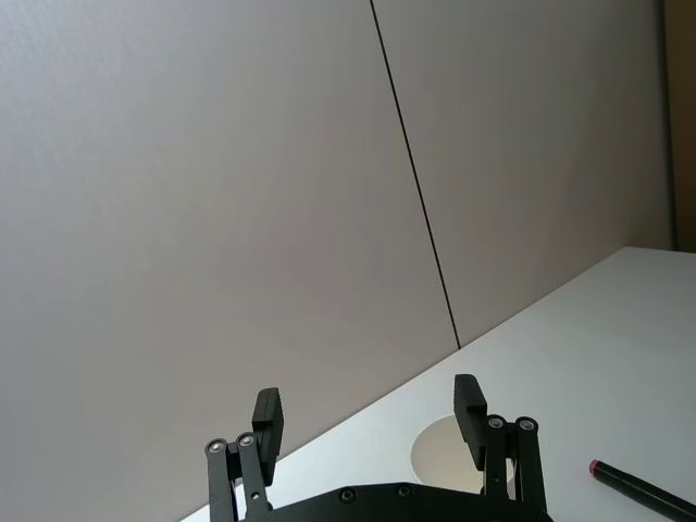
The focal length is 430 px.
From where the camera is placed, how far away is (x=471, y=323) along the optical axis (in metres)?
0.655

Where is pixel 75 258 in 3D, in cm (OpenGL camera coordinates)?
(-26.4, -0.4, -40.9)

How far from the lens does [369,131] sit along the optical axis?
537 mm

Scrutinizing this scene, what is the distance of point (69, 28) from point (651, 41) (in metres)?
0.860

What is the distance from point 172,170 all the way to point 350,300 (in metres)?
0.262

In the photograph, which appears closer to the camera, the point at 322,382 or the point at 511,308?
the point at 322,382

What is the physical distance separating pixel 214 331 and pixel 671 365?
53.4 cm

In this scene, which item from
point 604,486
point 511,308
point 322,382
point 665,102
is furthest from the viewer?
point 665,102

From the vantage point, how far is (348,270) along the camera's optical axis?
0.549 m

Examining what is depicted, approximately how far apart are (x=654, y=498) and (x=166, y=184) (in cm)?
52.2

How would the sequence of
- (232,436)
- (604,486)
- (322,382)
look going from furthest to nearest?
(322,382) → (232,436) → (604,486)

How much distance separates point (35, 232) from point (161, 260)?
0.112 m

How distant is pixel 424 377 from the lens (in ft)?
2.008

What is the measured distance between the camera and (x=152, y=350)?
1.476ft

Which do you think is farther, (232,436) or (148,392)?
(232,436)

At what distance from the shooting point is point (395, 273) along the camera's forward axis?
58.2 cm

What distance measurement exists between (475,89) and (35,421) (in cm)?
64.5

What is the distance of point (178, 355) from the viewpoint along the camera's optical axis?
1.520 feet

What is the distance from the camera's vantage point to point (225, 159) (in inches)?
18.31

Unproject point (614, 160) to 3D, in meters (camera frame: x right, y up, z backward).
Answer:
(0.463, 0.164, -0.742)

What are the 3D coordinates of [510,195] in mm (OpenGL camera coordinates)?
(246, 91, -654)

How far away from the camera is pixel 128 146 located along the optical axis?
0.421 metres

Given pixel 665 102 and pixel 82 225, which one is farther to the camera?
pixel 665 102
